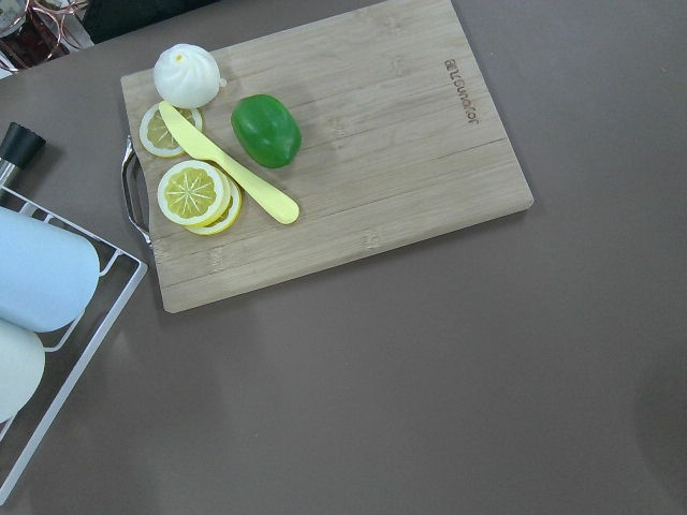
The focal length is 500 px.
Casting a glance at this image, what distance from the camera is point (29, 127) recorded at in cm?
49.1

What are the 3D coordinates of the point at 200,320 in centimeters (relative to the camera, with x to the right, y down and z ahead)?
(-12.4, 5.2, 43.2)

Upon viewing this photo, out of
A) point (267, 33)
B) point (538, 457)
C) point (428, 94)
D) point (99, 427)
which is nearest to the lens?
point (538, 457)

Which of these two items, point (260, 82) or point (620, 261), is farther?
point (260, 82)

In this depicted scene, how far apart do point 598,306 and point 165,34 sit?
19.16 inches

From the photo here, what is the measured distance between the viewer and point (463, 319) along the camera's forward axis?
1.374 feet

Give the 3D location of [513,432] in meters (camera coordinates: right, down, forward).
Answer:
(0.133, 0.136, 0.393)

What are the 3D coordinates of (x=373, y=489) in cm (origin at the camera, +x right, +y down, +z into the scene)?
(2.3, 17.8, 38.8)

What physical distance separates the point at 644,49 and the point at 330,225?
34.9 centimetres

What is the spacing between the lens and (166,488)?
1.302ft

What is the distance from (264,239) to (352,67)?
186mm

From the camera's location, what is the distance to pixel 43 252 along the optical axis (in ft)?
1.088

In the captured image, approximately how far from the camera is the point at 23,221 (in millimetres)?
330

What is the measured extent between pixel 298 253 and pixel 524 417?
0.740 ft

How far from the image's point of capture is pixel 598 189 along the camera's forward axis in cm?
44.2

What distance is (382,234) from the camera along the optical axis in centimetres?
42.7

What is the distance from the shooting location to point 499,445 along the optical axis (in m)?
0.391

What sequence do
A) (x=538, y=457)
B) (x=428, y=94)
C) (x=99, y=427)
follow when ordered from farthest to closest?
(x=428, y=94)
(x=99, y=427)
(x=538, y=457)

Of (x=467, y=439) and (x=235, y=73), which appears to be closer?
(x=467, y=439)

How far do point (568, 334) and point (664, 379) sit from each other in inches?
3.17

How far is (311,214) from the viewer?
43.4cm

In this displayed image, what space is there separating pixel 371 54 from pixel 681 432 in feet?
1.359

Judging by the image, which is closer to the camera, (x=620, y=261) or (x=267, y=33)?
(x=620, y=261)
